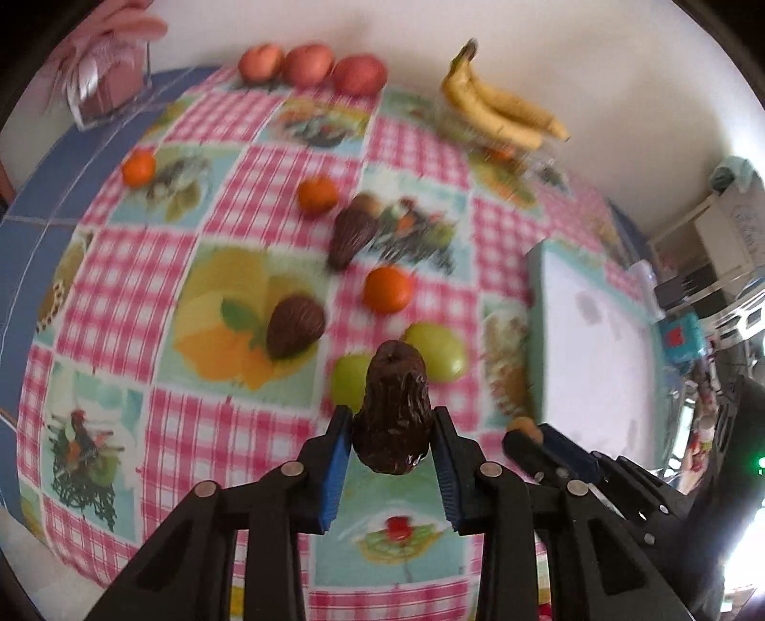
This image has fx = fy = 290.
The real-world width of the dark wrinkled avocado @ column 394, row 419 is close to 2.6 cm.
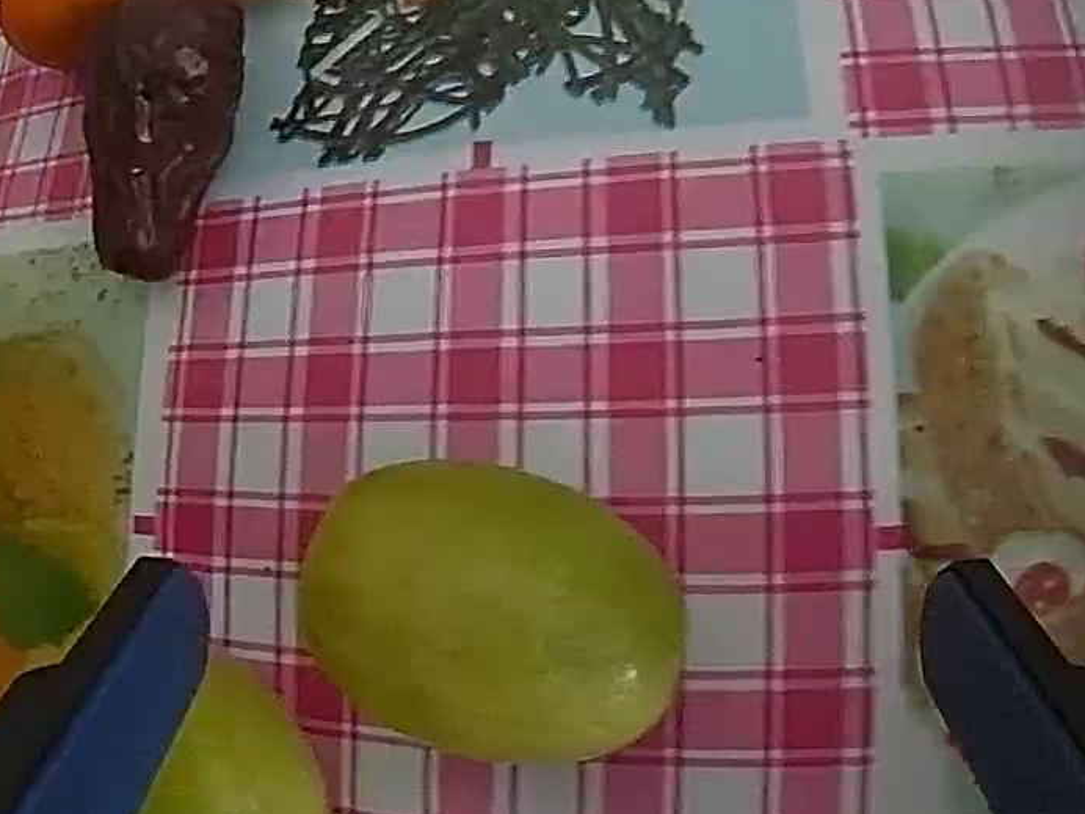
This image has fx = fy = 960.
The real-world width of the oval green fruit @ column 486, row 612 is close to 5.0 cm.
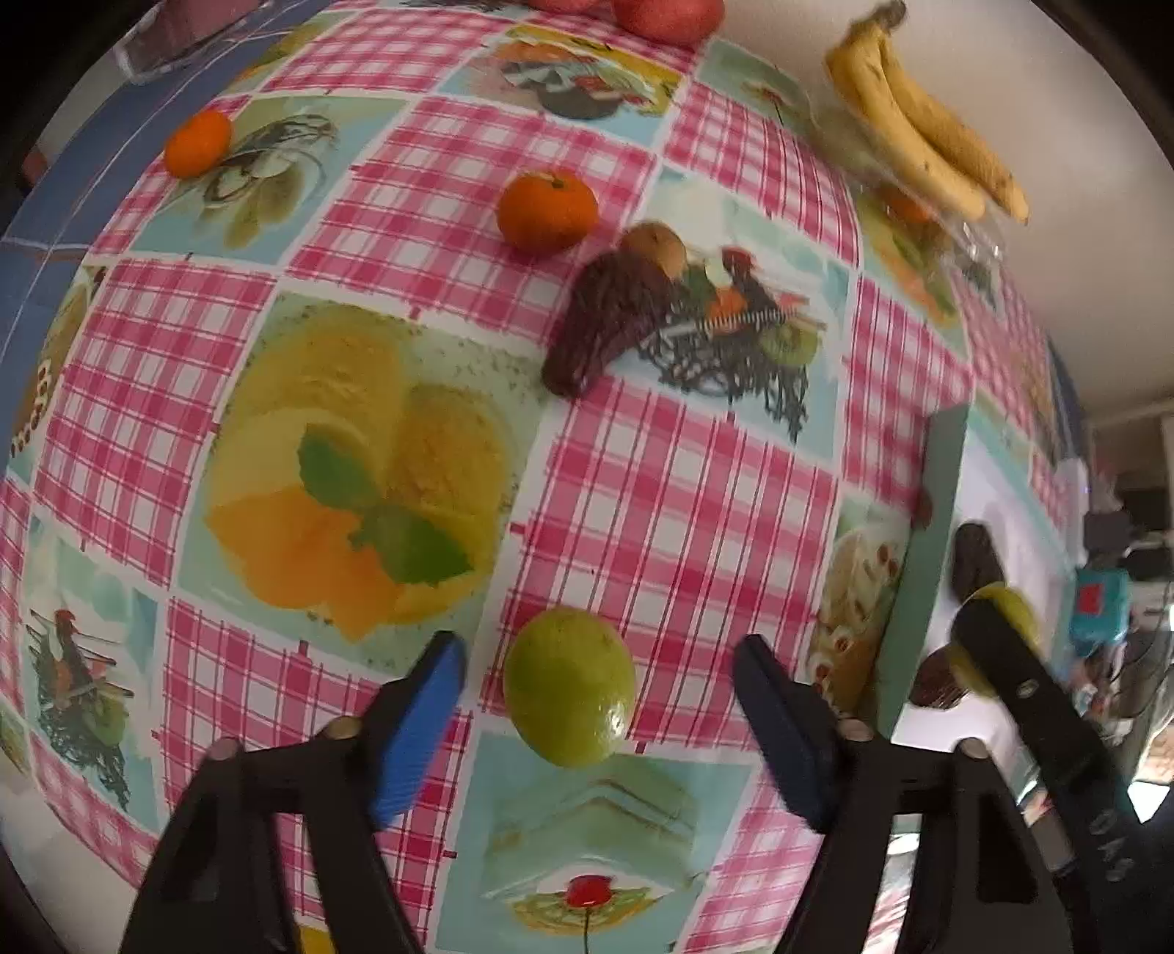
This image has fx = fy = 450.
The real-world width of the round green fruit @ column 569, row 667 is close to 3.7 cm.
